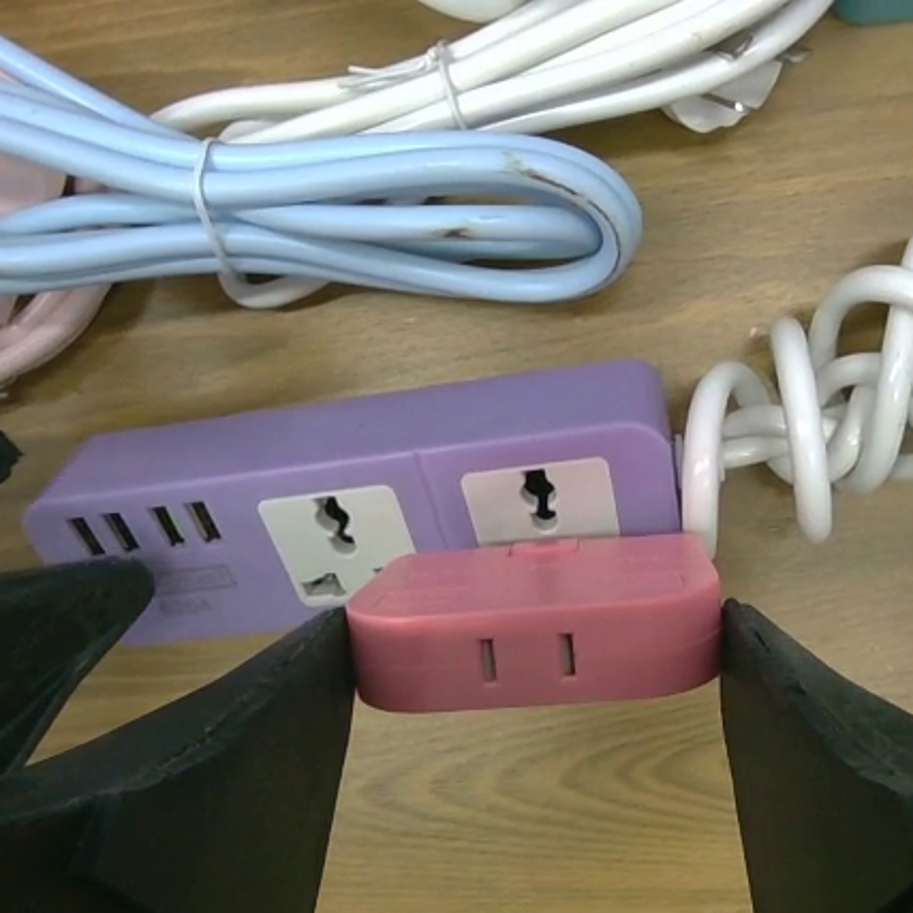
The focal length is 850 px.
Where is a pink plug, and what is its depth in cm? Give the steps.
Position in the image: (576, 619)
Endpoints: (350, 635), (720, 612)
Apparent size = √((720 - 350)² + (635 - 612)²) = 371 px
Actual size ≈ 6.1 cm
Distance = focal length · actual size / apparent size = 850 · 6.1 / 371 = 14.0 cm
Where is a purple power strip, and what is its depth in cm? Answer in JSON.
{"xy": [167, 497], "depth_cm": 19.6}
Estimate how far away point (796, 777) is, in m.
0.094
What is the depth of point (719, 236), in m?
0.223
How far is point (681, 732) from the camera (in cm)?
24.0
